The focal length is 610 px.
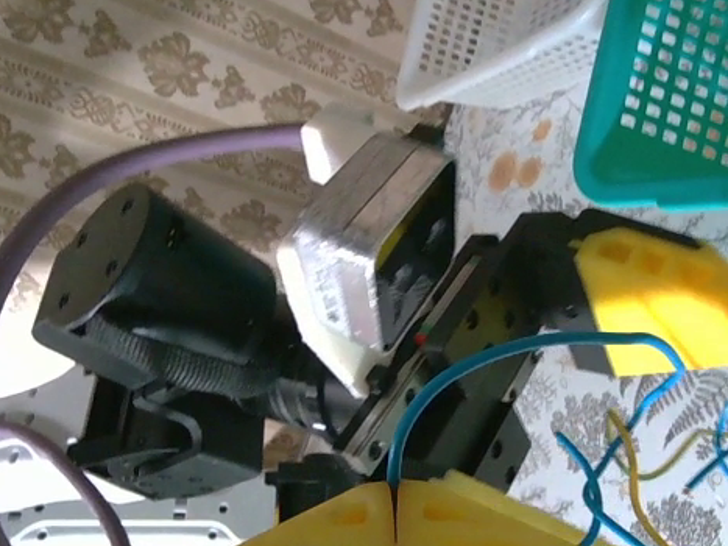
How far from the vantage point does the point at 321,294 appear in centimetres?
16.1

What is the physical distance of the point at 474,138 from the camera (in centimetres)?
63.1

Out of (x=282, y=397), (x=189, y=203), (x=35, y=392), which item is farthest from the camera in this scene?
(x=189, y=203)

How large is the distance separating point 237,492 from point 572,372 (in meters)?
0.251

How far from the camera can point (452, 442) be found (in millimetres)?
189

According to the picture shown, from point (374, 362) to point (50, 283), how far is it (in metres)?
0.124

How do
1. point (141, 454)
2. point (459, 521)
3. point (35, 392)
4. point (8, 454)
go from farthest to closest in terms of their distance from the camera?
point (35, 392) → point (8, 454) → point (141, 454) → point (459, 521)

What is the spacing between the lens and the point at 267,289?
22.4 cm

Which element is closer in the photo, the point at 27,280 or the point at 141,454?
the point at 141,454

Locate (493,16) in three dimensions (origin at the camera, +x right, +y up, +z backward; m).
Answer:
(0.129, 0.254, -0.601)

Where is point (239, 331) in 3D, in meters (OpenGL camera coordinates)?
(-0.043, -0.020, -0.214)

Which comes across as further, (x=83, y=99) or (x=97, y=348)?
(x=83, y=99)

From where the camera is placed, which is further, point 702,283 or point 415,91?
point 415,91

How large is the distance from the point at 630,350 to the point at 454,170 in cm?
9.7

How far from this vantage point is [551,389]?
0.440 m

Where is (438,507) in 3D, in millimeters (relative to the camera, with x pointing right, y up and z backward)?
(10, -31, -80)

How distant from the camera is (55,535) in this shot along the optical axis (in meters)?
0.350

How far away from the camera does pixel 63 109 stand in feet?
2.065

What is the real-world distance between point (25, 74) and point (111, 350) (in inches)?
20.89

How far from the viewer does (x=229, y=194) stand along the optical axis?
0.708m

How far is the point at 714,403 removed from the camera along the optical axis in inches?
12.83

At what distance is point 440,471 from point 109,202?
0.150m

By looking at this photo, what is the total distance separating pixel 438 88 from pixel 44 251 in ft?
1.480
